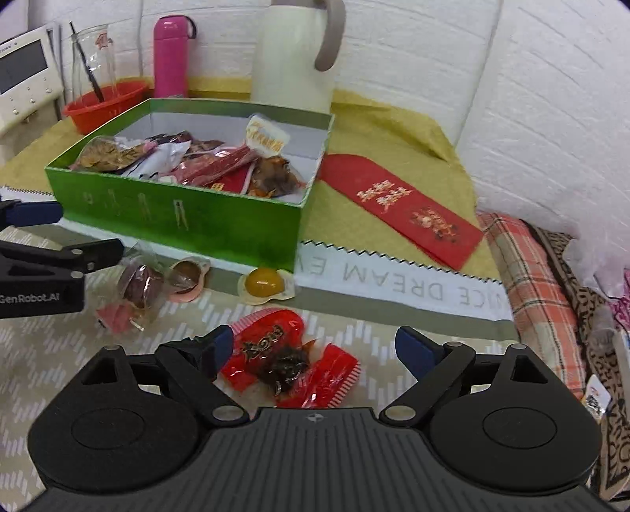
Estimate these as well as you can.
Input: How far back from the lens is the spot at column 314, row 142?
Output: 36.3 cm.
Input: How far back from the lens is the spot at column 371, row 307?
Output: 22.8 cm.
Input: How far back from the lens is the spot at column 143, row 127?
Output: 35.0 cm.
Input: How far back from the lens is the spot at column 459, row 232?
Output: 31.2 cm.
Input: How far back from the lens is the spot at column 210, row 103?
Output: 34.1 cm.
Input: How far back from the lens is the spot at column 492, row 224?
Output: 53.6 cm.
Input: i need the depth for the spot at column 156, row 310
Output: It's about 19.3 cm away.
